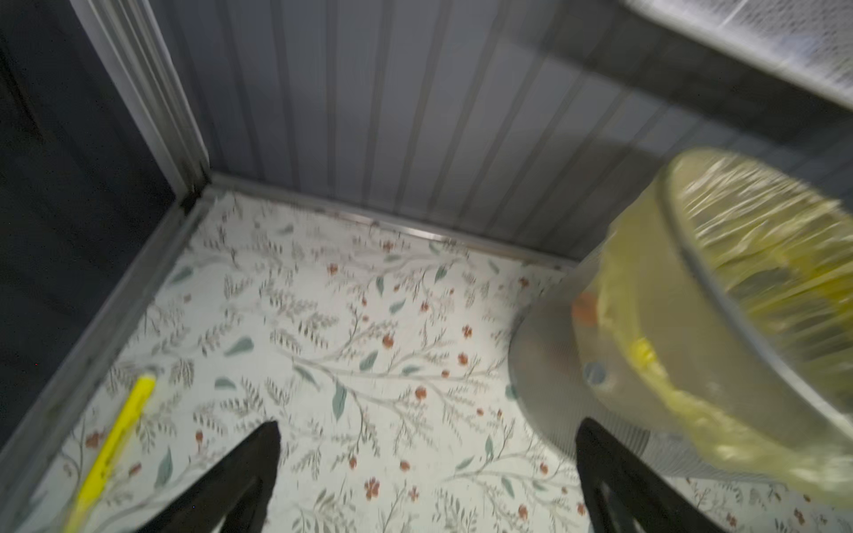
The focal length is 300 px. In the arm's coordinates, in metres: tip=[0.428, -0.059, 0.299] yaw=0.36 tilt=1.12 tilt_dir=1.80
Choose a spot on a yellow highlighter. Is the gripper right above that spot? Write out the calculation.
Yellow highlighter: at (115, 438)
Going straight down, the gripper lands at: (358, 480)
Gap right in the image ≈ -0.224 m
Gap up in the image ≈ 0.028 m
Image right, in the arm's axes = (cos(yaw), sin(yaw)) = (cos(0.36), sin(0.36)) = (0.936, 0.352)
Image up, in the arm's axes = (-sin(yaw), cos(yaw)) = (-0.352, 0.936)
Move = gap right · image right + gap up · image up = -0.224 · (0.936, 0.352) + 0.028 · (-0.352, 0.936) = (-0.220, -0.053) m
New position = tip + move = (0.428, -0.059) + (-0.220, -0.053) = (0.208, -0.112) m
Distance to move = √((-0.220)² + (-0.053)²) = 0.226 m
Lined up (within 0.02 m)? 0.226 ≥ 0.02, so no
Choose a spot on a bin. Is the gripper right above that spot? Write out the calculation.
Bin: at (599, 368)
Going straight down, the gripper lands at: (358, 480)
Gap right in the image ≈ 0.211 m
Gap up in the image ≈ 0.080 m
Image right, in the arm's axes = (cos(yaw), sin(yaw)) = (cos(0.36), sin(0.36)) = (0.936, 0.352)
Image up, in the arm's axes = (-sin(yaw), cos(yaw)) = (-0.352, 0.936)
Move = gap right · image right + gap up · image up = 0.211 · (0.936, 0.352) + 0.080 · (-0.352, 0.936) = (0.169, 0.149) m
New position = tip + move = (0.428, -0.059) + (0.169, 0.149) = (0.597, 0.090) m
Distance to move = √(0.169² + 0.149²) = 0.225 m
Lined up (within 0.02 m)? 0.225 ≥ 0.02, so no
